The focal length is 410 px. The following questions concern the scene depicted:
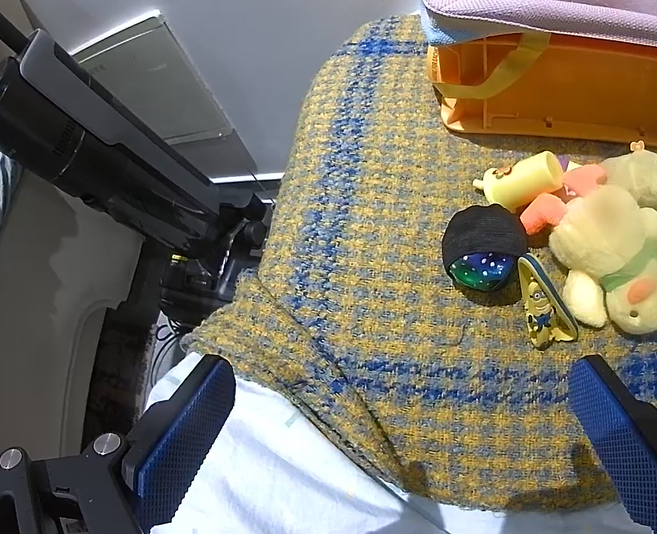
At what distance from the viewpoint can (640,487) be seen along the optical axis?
5.8 cm

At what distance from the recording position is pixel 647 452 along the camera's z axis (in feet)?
0.19

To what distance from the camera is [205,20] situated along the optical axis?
569mm

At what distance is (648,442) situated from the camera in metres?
0.06

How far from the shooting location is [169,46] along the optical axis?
24.45 inches
